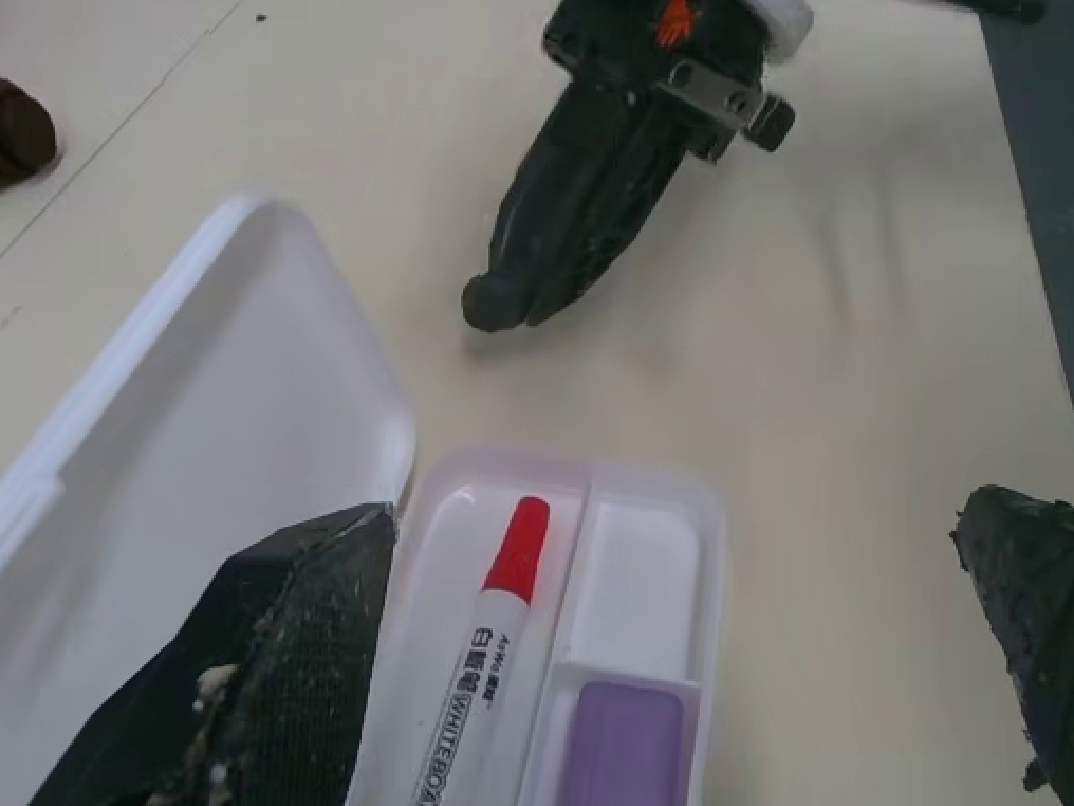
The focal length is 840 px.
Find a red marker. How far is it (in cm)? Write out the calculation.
Pixel: (449, 779)
Edges: (444, 702), (494, 719)
Span in pixels = √((494 - 444)² + (719 - 702)²) = 53 px
Actual span ≈ 1.3 cm
Depth = focal length × actual span / span in pixels = 840 × 1.3 / 53 = 20.6 cm
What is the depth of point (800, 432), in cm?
25.7
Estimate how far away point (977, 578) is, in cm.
9.7
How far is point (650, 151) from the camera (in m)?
0.239
